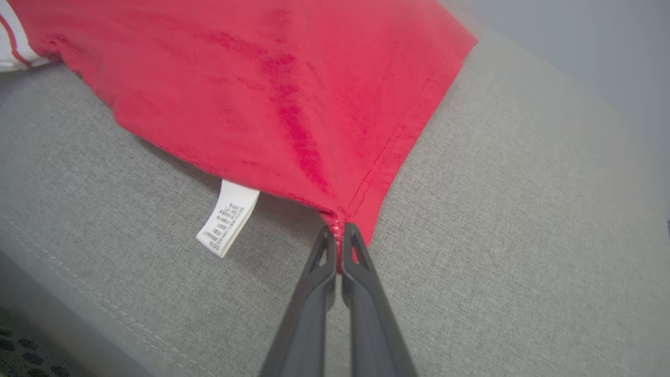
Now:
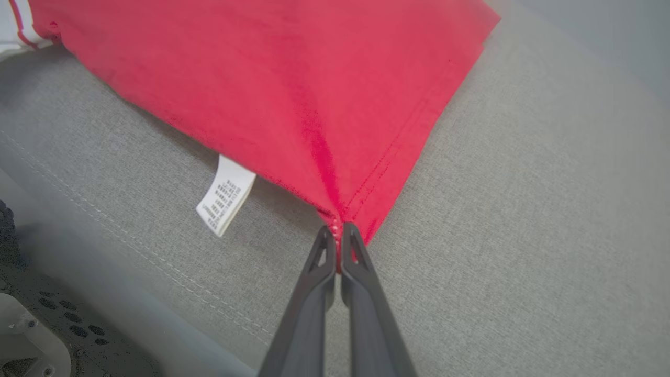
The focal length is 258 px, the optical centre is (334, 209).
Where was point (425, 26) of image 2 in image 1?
[408, 57]
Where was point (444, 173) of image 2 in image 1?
[431, 211]
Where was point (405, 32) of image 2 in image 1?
[388, 64]
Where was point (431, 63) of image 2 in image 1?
[415, 95]
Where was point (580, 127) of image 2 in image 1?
[563, 158]
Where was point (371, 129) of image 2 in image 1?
[355, 167]
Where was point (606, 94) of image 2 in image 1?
[586, 122]
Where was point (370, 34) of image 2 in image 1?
[352, 65]
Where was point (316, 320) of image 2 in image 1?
on the gripper
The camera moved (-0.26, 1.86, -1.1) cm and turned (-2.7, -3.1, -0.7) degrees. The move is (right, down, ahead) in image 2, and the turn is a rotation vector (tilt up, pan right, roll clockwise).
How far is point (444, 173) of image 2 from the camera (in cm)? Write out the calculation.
Same point in image 1: (431, 211)
Lens distortion: small
Corrected for the turn = (431, 211) rotated by (2.7, 3.1, 0.7) degrees = (447, 200)
Disparity in y = 200 - 173 = 27 px
Pixels from centre = 200 - 209 = -9 px
Depth = (focal length * move down - pixels from centre * move ahead) / disparity = (258 * 1.86 - (-9) * (-1.1)) / 27 = (479.88 - 9.9) / 27 = 469.98 / 27 = 17.4 cm
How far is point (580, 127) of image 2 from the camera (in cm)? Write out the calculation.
Same point in image 1: (563, 158)
Lens distortion: too large to triangulate
Depth by eye: about 21.1 cm
